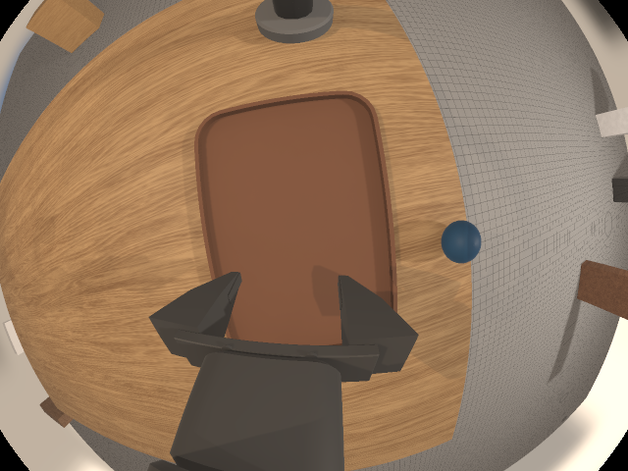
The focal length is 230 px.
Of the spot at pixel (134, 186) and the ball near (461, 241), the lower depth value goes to the ball near (461, 241).
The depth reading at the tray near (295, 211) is 21.0 cm.
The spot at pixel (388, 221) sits 20.4 cm from the camera.
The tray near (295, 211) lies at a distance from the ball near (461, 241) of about 15.6 cm.
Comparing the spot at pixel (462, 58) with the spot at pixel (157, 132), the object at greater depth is the spot at pixel (462, 58).
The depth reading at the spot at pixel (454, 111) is 76.9 cm.
